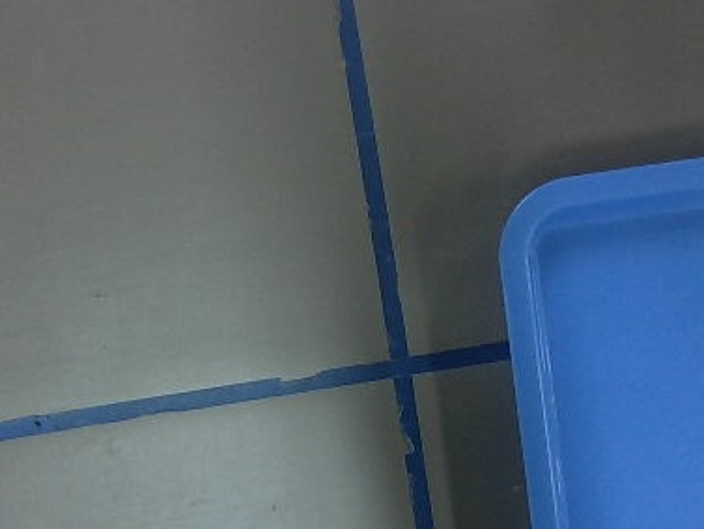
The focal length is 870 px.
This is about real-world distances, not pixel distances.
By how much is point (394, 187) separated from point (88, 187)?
0.160 metres

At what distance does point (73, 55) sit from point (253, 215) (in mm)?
123

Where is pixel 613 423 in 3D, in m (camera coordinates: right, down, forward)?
(0.138, 0.084, 0.462)

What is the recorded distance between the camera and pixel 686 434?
0.463m

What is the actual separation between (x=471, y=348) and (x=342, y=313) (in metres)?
0.071

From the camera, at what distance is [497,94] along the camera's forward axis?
456 millimetres

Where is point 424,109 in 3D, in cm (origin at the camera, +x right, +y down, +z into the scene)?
(3.7, -7.9, 45.4)

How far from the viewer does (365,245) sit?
45.6 cm

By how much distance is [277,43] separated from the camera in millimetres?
450

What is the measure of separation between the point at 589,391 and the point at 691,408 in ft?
0.180

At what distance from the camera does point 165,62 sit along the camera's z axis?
449 mm

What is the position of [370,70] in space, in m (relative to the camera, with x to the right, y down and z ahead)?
(0.009, -0.099, 0.453)

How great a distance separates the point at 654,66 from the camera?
0.458 meters

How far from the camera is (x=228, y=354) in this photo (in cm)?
45.5

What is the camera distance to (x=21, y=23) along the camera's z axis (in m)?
0.445

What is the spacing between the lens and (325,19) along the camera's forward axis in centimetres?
45.1

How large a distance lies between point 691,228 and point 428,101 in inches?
5.94

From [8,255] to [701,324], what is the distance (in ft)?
1.197
